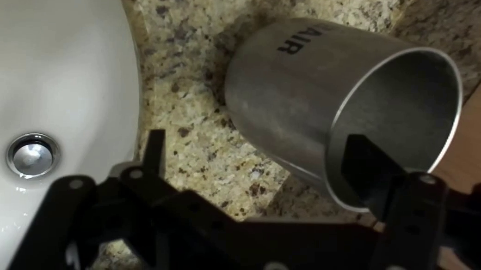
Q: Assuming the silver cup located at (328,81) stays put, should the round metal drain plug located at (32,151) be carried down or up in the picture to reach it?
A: up
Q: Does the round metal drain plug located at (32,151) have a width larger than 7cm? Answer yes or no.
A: no
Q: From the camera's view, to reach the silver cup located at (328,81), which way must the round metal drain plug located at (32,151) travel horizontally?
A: right
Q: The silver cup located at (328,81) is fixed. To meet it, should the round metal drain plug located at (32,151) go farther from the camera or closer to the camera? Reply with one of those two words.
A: closer
